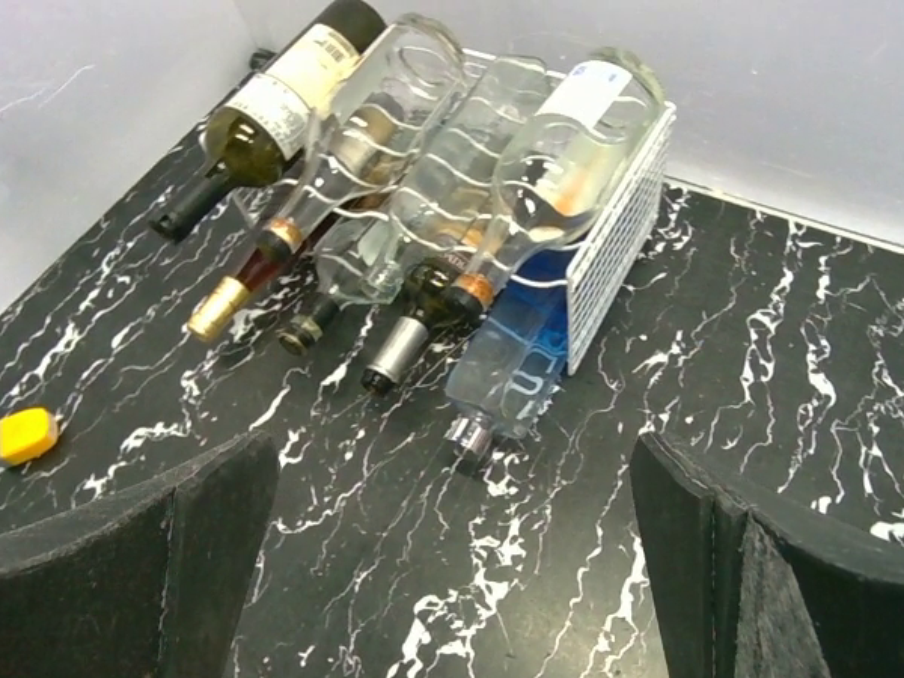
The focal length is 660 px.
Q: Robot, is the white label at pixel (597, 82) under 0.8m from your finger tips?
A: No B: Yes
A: B
